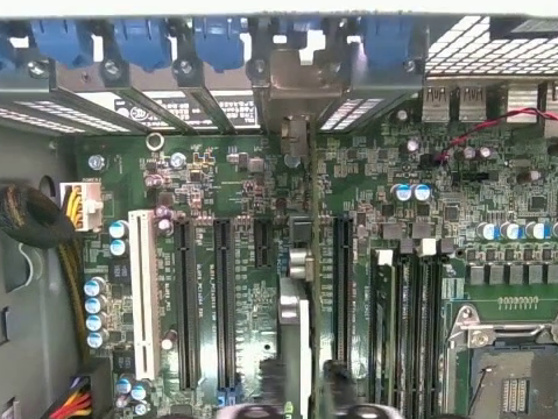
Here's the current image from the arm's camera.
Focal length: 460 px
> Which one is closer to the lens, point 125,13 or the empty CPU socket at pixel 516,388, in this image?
Point 125,13
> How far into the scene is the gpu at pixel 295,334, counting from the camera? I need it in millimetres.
About 168 millimetres
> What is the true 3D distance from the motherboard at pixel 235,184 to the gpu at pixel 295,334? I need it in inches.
About 3.7 inches
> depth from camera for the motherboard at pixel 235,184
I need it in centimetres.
About 23.6 centimetres
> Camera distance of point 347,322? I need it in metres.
About 0.236 metres
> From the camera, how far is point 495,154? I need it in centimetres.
About 23.7 centimetres
